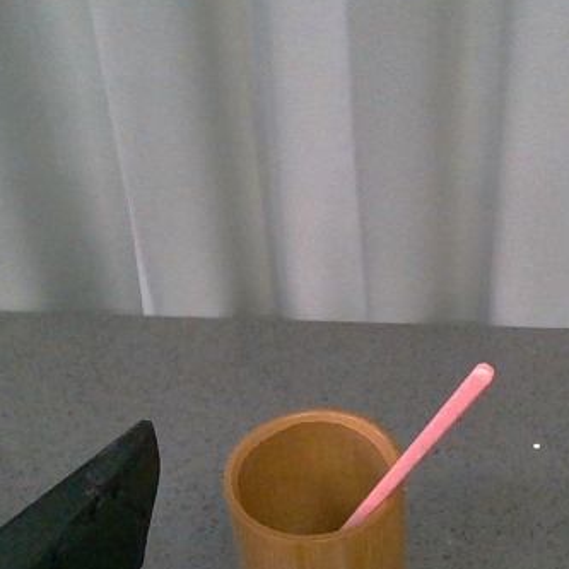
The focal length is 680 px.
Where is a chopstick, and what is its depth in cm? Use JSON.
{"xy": [422, 441], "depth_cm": 26.1}
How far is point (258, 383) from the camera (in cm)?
57.4
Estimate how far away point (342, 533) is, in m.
0.28
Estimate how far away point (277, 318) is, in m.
0.70
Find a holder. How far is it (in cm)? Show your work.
Pixel: (315, 552)
Edges: (239, 552), (402, 548)
Apparent size = sqrt((402 - 239)^2 + (552 - 548)^2) = 163 px
True size ≈ 7.2 cm
Distance from the camera = focal length * true size / apparent size = 680 * 7.2 / 163 = 30.0 cm
